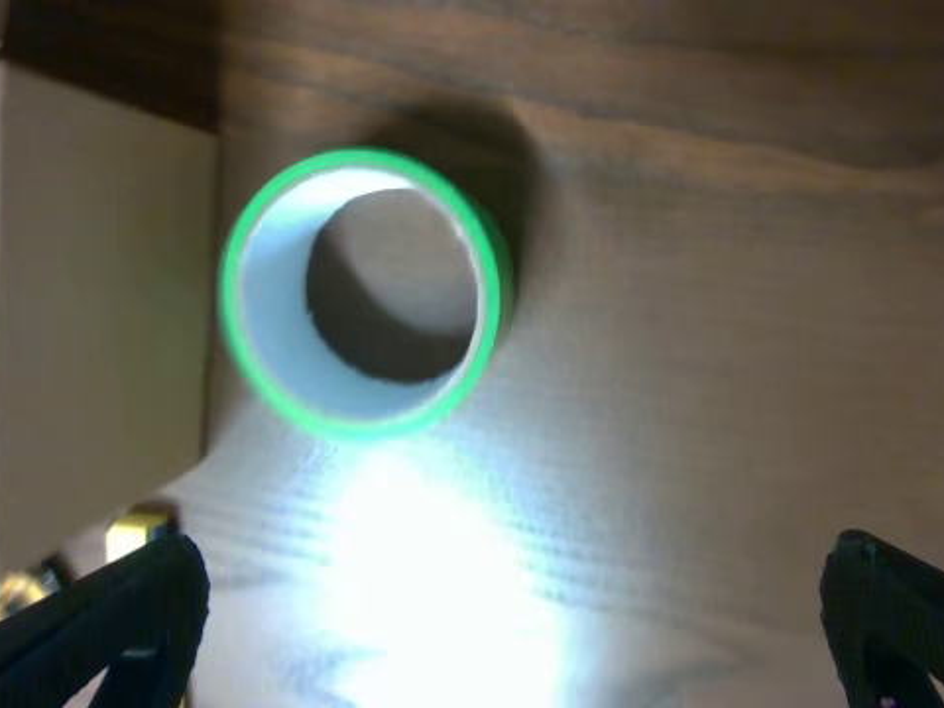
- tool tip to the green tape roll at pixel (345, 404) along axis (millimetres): 117
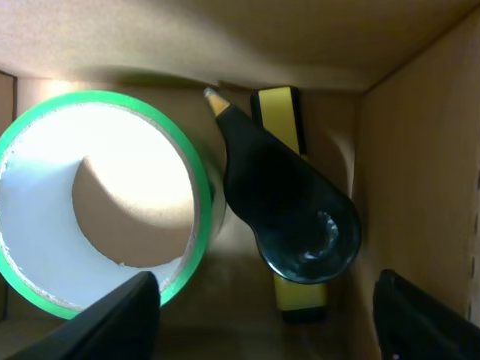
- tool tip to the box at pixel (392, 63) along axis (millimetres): 51
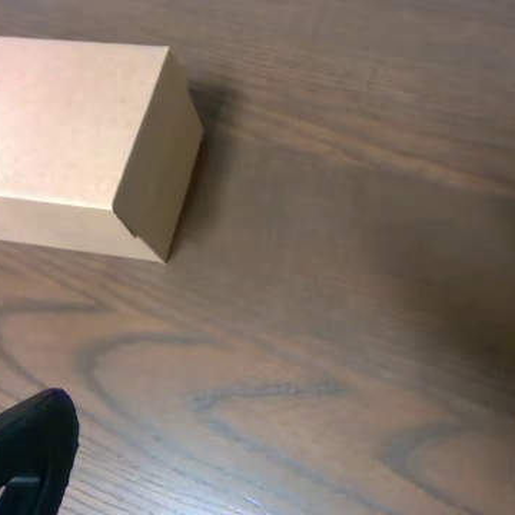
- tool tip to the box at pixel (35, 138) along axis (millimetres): 235
